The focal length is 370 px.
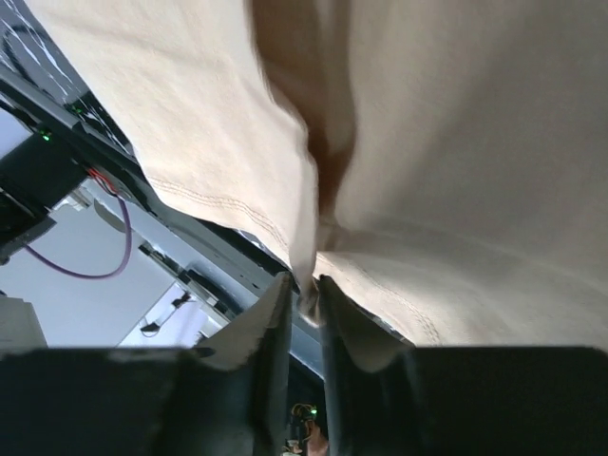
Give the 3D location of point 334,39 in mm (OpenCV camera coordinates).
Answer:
(5, -38, 73)

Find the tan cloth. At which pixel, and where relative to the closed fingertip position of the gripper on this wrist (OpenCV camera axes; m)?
[309, 285], offset (0.002, -0.001, -0.020)

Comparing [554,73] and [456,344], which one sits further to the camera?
[456,344]

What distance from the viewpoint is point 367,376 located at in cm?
4.4

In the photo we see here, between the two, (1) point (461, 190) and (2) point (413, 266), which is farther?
(2) point (413, 266)

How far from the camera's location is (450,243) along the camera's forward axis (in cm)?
9.5

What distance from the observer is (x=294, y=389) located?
1.034 meters

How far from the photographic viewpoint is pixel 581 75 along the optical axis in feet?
0.170

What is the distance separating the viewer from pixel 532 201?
0.073 m

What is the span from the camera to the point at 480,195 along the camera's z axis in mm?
79

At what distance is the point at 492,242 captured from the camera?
3.45 inches

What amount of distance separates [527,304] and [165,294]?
7.490 feet

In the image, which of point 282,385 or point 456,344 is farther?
point 456,344

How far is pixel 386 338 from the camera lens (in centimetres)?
8.2

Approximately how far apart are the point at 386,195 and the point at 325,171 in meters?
0.020

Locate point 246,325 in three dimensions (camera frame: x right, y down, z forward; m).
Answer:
(-0.015, 0.023, 0.091)

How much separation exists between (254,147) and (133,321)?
2153 millimetres
